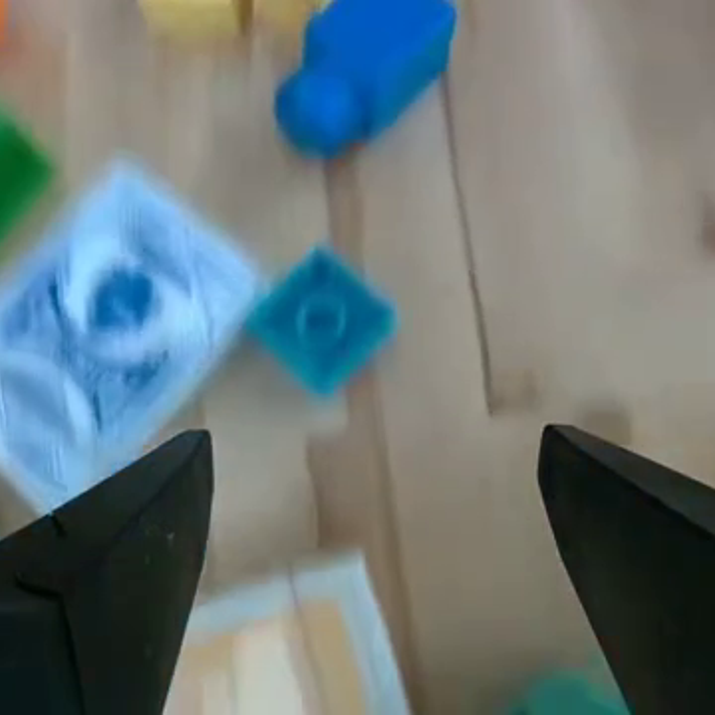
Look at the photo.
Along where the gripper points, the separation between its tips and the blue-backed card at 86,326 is 84 mm.
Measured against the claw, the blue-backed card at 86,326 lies left.
